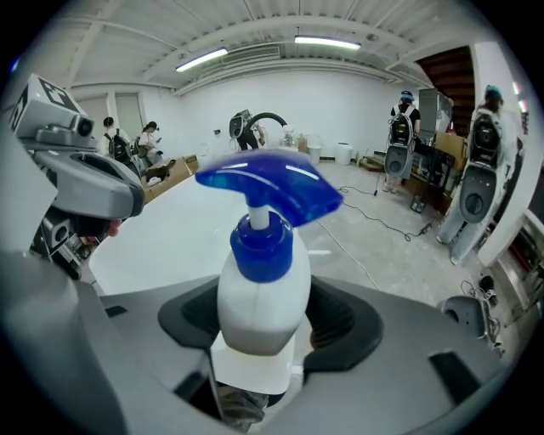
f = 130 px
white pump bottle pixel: 254,289
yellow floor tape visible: False.
